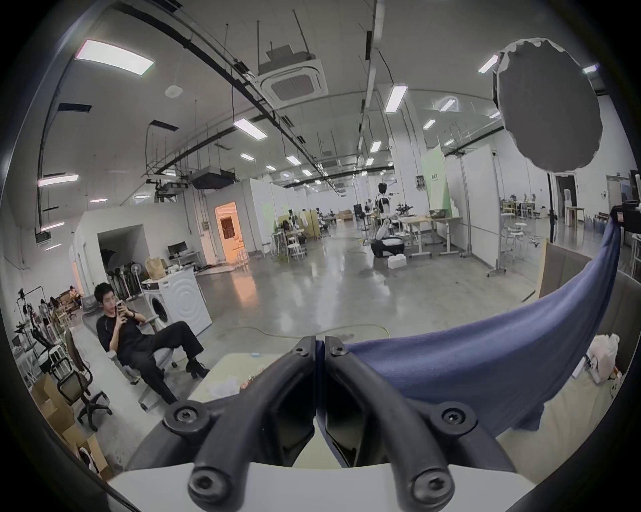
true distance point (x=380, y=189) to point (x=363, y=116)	11 ft.
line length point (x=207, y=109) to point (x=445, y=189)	20 ft.
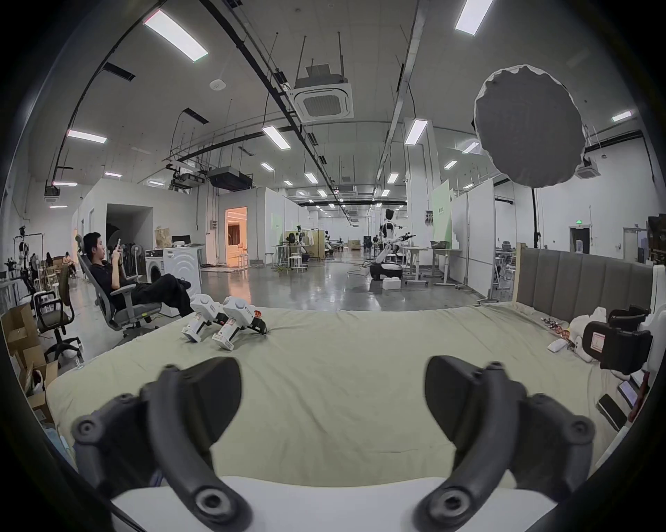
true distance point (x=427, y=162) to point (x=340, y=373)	22 ft.
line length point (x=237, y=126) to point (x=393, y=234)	18 ft.
